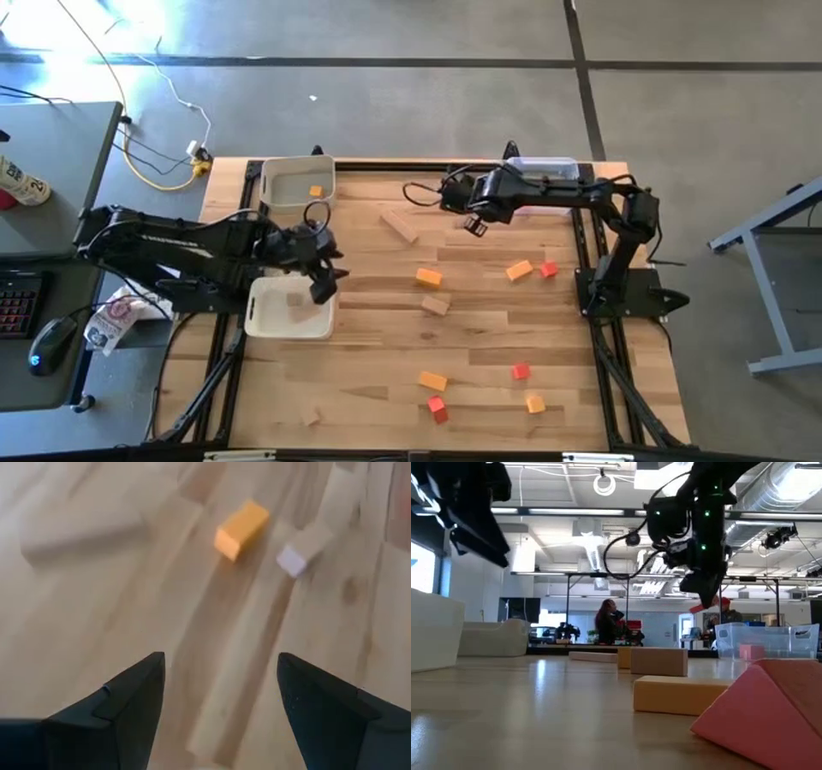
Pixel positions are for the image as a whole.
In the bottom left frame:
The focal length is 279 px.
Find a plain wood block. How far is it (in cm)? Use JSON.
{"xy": [306, 545], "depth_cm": 29.7}
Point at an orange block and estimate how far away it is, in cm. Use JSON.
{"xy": [241, 530], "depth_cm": 29.1}
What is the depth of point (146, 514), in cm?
31.4
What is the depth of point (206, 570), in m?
0.300
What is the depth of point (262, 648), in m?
0.277
